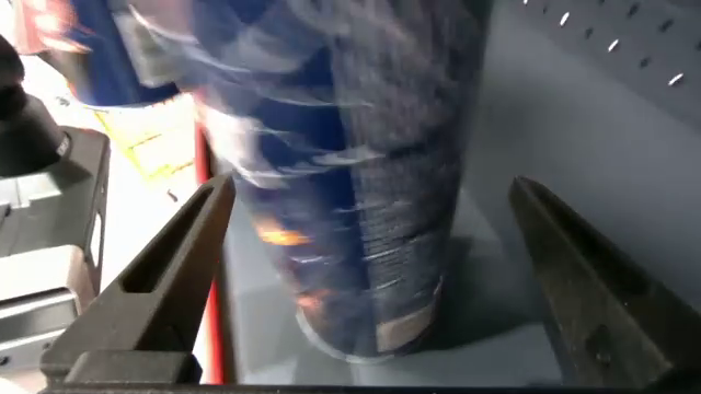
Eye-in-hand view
Q1. What's the z-distance of pixel (638, 206) from the camera?
A: 12in
B: 28in
C: 19in
D: 8in
A1. D

Q2. how far away is pixel (569, 239) from the camera in this shot
A rough figure will do.
A2. 4in.

Q3. Camera distance of pixel (467, 230)?
A: 8in
B: 11in
A3. A

